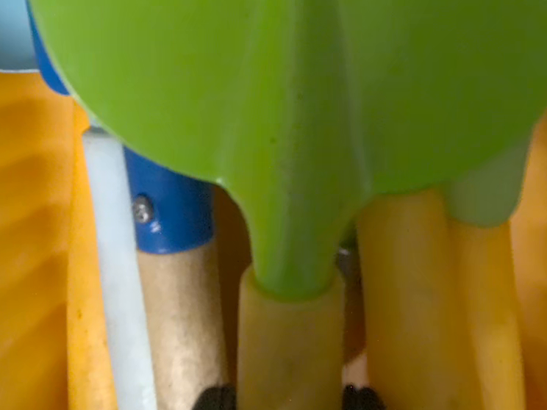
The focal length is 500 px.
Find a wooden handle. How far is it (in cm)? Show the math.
Location: (185, 344)
Edge pixels: (151, 354), (224, 345)
Span in pixels = sqrt((224 - 151)^2 + (354 - 345)^2) = 74 px
True span ≈ 1.6 cm
Depth = focal length * true span / span in pixels = 500 * 1.6 / 74 = 10.8 cm
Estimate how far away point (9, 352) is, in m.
0.14
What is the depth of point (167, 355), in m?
0.11
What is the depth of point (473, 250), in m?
0.10
